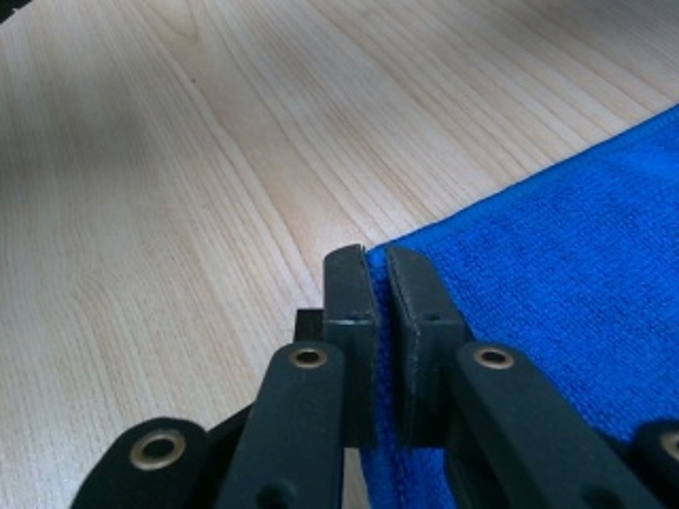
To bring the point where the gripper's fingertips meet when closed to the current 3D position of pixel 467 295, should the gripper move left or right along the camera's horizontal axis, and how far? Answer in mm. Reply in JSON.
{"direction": "right", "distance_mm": 25}

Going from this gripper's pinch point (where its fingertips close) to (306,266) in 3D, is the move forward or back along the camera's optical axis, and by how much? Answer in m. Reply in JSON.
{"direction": "forward", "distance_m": 0.029}

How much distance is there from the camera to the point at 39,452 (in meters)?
0.118

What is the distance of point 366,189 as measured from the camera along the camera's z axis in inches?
6.08

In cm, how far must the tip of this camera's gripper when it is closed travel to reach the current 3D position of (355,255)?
1.2

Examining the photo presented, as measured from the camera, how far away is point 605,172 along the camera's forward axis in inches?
5.89

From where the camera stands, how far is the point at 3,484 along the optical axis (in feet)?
0.375

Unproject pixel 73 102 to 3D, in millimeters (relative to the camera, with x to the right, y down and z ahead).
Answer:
(-109, -62, 186)

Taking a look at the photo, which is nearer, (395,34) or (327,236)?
(327,236)

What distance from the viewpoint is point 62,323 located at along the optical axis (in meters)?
0.136

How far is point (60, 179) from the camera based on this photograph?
165mm

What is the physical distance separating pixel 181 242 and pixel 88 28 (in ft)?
0.449

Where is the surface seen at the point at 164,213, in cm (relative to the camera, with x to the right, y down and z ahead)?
(-5.9, -1.4, 15.5)

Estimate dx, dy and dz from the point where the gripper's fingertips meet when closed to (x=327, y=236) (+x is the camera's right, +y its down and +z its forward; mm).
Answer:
(-11, -12, 33)

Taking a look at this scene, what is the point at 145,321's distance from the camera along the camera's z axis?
0.135 m

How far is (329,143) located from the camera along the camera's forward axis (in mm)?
166

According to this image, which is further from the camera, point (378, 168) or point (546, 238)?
point (378, 168)

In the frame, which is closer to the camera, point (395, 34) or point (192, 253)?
point (192, 253)

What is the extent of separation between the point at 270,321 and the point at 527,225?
78mm

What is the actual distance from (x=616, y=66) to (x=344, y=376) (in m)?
0.178

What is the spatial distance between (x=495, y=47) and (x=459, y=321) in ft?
0.498

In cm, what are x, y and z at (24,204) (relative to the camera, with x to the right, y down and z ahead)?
(-11.1, -1.8, 16.0)

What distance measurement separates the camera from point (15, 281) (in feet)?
0.475

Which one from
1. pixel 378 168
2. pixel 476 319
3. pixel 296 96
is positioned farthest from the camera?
pixel 296 96

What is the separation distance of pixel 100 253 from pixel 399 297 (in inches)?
4.28

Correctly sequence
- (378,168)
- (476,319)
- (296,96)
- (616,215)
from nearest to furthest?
(476,319)
(616,215)
(378,168)
(296,96)

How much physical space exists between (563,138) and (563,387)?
3.85 inches
